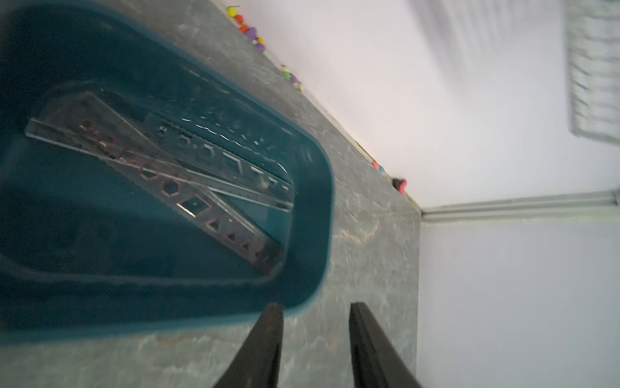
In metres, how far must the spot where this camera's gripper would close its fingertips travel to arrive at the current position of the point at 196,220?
0.154

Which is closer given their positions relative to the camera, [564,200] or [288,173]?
[288,173]

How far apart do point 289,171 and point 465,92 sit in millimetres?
278

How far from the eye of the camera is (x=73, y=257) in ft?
0.482

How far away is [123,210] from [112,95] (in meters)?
0.086

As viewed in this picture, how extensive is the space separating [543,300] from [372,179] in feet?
1.327

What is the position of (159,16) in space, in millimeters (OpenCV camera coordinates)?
(-144, -154, 204)

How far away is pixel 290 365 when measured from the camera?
0.256m

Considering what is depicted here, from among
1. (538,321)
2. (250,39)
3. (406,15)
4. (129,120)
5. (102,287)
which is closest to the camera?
(102,287)

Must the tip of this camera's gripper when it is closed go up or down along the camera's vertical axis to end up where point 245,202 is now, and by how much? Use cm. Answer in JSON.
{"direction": "up", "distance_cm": 3.9}

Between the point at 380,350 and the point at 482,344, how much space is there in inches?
22.60

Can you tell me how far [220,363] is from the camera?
203mm

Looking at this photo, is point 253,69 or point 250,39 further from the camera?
point 250,39

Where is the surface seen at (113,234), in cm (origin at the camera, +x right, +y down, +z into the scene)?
(-14.8, 3.0, 16.2)

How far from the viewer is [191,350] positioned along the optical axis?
187 millimetres

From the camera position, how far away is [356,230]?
382mm

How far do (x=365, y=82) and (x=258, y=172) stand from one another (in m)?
0.214

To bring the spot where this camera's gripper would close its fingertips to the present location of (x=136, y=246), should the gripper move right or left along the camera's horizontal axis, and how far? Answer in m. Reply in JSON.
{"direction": "left", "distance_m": 0.138}

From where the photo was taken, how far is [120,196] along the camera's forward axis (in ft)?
0.551

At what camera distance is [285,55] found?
320 mm

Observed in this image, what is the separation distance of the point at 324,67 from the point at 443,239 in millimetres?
524

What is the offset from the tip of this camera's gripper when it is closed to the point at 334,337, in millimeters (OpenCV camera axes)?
(33, 146, 218)

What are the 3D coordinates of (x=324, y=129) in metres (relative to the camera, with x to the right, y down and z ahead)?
(0.020, -0.094, 0.354)

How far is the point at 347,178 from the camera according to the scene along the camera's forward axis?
1.258ft

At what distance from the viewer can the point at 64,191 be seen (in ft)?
0.486

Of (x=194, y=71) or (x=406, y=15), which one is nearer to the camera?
(x=194, y=71)

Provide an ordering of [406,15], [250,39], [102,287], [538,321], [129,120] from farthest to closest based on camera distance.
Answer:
[538,321]
[250,39]
[406,15]
[129,120]
[102,287]
